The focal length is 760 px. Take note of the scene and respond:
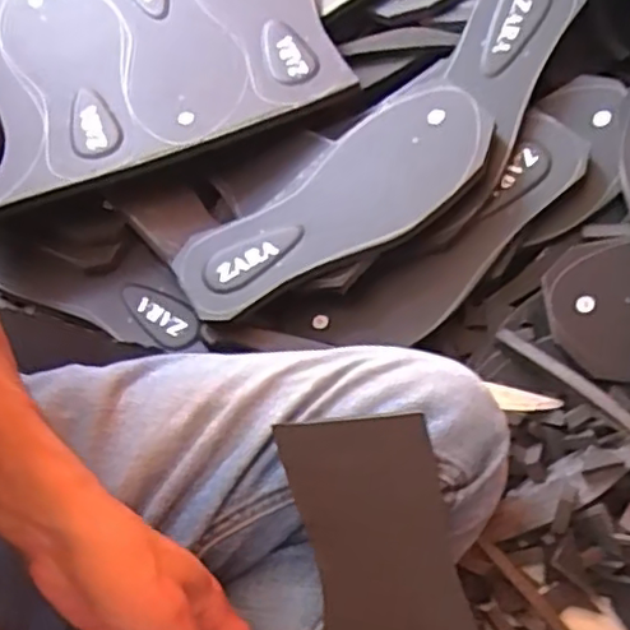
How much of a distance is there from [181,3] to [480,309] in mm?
369

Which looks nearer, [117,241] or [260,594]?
[260,594]

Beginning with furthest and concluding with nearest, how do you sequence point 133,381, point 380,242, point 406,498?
point 380,242 → point 133,381 → point 406,498

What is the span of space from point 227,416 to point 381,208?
7.83 inches

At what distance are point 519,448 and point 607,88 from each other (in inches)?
10.58

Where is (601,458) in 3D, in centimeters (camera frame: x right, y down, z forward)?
(18.9, 9.6, 49.9)

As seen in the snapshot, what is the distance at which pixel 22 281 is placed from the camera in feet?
2.01

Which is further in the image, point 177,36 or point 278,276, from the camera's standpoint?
point 177,36

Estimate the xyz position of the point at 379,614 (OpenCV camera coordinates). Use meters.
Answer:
(0.036, 0.167, 0.414)

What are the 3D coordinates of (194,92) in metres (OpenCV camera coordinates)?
(-0.100, -0.183, 0.645)

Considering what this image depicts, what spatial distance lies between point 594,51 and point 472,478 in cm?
37.4

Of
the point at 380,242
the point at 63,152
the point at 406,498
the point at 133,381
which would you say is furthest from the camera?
the point at 63,152

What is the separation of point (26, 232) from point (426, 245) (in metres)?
0.32

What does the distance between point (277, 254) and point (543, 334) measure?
20.1cm

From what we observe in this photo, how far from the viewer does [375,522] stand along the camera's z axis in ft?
1.32

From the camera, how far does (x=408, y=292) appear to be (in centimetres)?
57.4

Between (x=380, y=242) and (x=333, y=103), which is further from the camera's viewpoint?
(x=333, y=103)

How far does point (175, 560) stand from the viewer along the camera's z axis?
1.166ft

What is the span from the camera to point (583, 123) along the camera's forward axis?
571 millimetres

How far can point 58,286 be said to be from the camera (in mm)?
615

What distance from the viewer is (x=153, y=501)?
0.41 m

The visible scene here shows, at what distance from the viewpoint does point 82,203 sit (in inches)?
24.75

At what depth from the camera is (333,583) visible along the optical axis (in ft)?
1.35
